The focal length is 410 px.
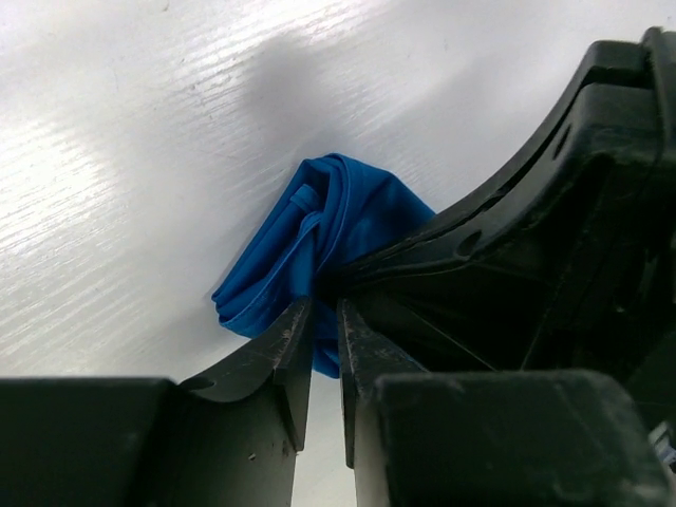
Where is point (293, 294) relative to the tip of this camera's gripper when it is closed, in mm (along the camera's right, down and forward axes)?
(-12, -3, 5)

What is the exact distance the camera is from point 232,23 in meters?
0.148

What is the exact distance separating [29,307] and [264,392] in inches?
4.72

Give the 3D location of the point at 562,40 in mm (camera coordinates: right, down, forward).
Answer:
(116, -114, 213)

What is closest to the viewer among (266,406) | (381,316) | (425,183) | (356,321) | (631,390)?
(266,406)

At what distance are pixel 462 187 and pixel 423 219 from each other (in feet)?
0.156

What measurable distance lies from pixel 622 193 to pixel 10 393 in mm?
85

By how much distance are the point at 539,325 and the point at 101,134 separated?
0.147 m

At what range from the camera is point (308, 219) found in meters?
0.156

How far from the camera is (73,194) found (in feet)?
0.457

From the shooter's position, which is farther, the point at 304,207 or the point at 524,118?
the point at 524,118

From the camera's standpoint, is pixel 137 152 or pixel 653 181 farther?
pixel 137 152

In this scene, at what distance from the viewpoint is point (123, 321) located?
154 mm

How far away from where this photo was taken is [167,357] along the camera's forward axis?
0.164 meters

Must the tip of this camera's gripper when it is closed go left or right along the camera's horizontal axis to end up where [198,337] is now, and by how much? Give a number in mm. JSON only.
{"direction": "left", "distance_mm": 52}

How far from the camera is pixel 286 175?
0.168 m

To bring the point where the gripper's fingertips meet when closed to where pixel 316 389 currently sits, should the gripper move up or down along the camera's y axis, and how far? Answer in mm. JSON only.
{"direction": "down", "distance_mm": 45}

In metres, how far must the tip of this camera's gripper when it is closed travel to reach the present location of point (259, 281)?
0.030

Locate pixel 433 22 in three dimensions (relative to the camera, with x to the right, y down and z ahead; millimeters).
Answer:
(41, -104, 181)

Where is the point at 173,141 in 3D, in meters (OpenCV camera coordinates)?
(-0.060, -0.043, 0.149)

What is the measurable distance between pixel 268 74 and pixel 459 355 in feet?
0.402

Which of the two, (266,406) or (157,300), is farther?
(157,300)

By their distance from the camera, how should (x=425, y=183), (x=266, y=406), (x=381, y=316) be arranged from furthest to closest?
(x=425, y=183) → (x=381, y=316) → (x=266, y=406)

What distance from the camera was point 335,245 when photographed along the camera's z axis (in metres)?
0.156

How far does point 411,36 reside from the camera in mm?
178

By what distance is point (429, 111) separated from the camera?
7.46 inches

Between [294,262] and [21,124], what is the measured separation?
0.320 ft
